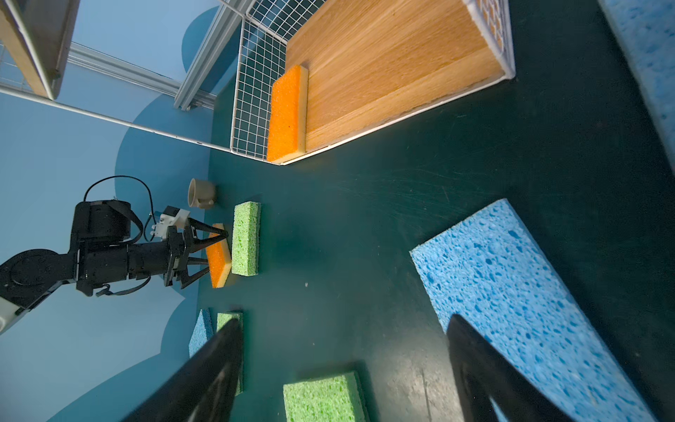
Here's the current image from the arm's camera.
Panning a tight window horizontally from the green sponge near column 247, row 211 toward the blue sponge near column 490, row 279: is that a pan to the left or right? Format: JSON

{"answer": "right"}

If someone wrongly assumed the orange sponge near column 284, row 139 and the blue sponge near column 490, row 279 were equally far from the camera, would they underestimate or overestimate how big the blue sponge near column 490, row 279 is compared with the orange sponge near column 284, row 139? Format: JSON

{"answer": "overestimate"}

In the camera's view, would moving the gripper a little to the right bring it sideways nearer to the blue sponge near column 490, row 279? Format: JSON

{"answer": "yes"}

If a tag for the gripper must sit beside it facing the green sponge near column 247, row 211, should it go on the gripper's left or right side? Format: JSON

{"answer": "left"}

